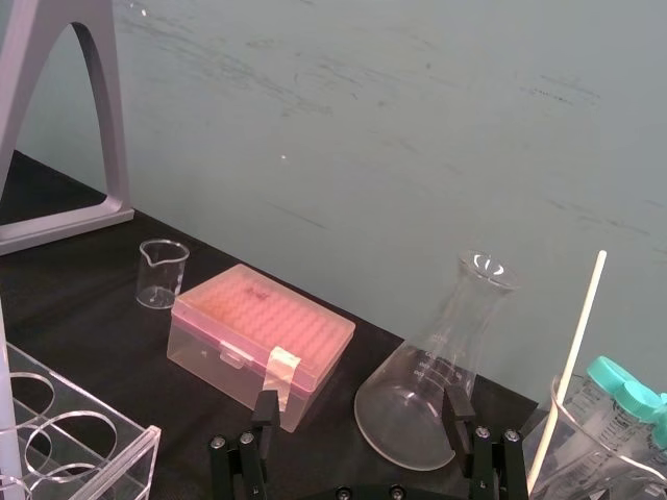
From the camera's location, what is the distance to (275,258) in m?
0.764

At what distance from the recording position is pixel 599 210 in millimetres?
569

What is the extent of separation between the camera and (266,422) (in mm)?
144

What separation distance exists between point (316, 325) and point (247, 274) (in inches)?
2.97

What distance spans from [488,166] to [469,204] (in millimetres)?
62

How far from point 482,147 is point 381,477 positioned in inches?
18.73

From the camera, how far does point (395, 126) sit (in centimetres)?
62.2

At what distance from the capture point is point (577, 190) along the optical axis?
1.868 feet

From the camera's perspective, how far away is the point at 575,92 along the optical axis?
0.535m

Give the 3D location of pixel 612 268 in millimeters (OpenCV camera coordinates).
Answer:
(395, 17, 586)

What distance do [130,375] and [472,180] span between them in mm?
514

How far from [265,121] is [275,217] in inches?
6.48

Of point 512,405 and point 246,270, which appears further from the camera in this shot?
point 512,405

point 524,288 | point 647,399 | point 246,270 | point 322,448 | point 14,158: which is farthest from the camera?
point 524,288

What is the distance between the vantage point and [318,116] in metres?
0.656

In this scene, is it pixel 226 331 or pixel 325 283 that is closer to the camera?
pixel 226 331

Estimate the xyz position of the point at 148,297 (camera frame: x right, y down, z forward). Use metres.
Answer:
(-0.159, 0.034, 0.344)

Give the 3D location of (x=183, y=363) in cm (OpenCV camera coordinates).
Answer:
(-11.4, 7.9, 30.4)

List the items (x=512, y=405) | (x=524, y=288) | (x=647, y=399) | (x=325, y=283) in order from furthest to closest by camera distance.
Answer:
(x=325, y=283) → (x=524, y=288) → (x=512, y=405) → (x=647, y=399)

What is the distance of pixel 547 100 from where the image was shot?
1.797 feet

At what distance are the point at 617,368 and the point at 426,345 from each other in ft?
0.397

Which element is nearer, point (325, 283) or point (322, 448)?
point (322, 448)

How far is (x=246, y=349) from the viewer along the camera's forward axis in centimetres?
27.5
